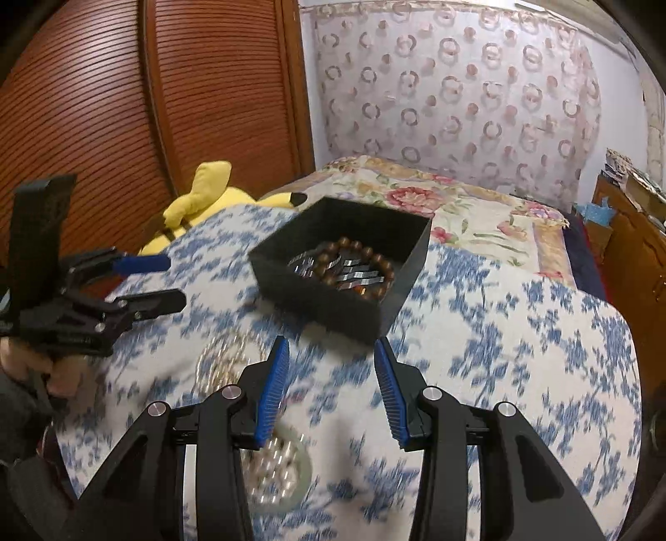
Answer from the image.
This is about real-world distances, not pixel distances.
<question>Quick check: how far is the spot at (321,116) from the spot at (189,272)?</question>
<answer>Somewhere around 2203mm.</answer>
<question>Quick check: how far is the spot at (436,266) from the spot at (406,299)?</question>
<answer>Somewhere around 66mm.</answer>
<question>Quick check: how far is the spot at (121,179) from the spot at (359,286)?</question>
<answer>Somewhere around 855mm.</answer>
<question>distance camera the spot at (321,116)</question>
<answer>The spot at (321,116) sits about 1956mm away.</answer>
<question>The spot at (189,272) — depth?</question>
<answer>Close to 303mm.</answer>
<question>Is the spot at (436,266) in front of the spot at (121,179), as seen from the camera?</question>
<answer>Yep</answer>
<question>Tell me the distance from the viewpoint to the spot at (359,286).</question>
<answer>The depth is 236mm.</answer>
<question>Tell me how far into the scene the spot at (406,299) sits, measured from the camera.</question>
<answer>That's 231mm.</answer>
